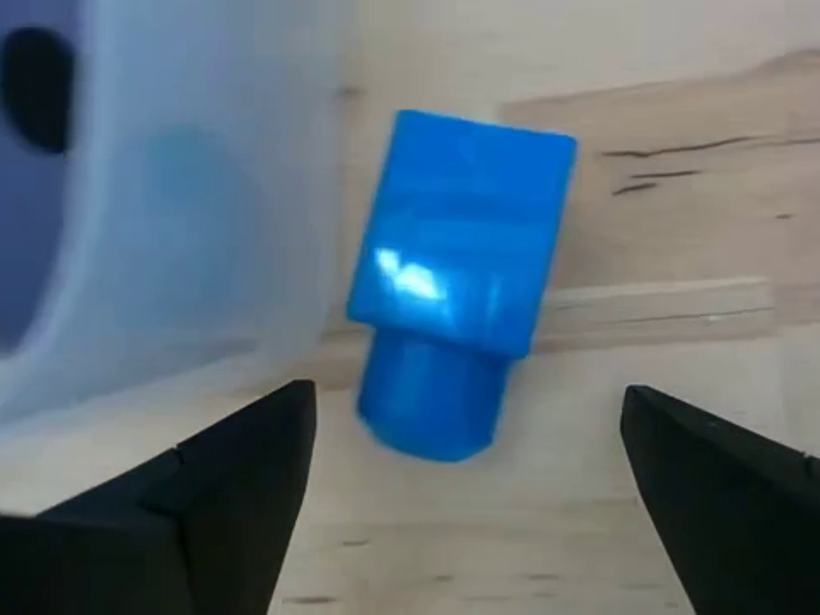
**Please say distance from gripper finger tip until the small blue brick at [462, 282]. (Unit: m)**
approximately 0.028m

